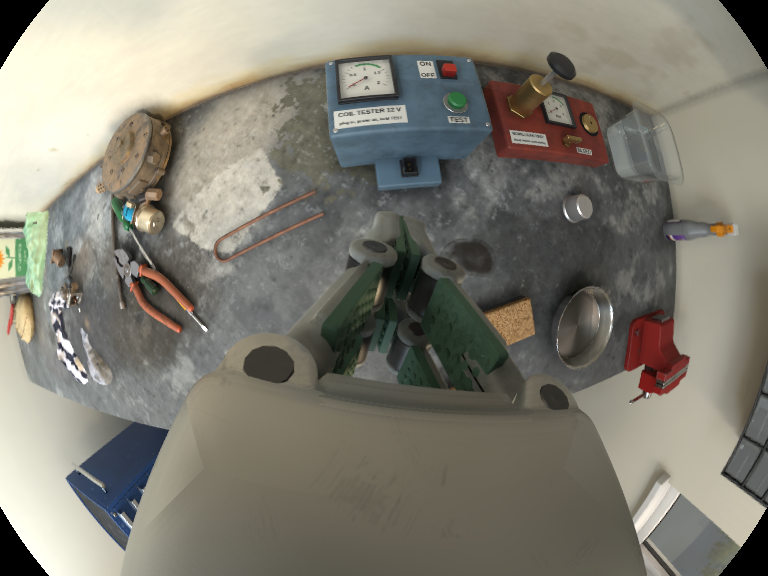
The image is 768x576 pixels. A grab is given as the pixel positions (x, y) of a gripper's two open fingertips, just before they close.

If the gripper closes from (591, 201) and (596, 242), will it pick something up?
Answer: No

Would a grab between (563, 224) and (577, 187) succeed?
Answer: Yes

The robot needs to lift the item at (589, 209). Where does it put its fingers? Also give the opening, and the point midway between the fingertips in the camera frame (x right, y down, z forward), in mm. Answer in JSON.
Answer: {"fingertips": [[569, 190], [577, 226]], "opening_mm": 66, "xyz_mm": [334, -140, 371]}

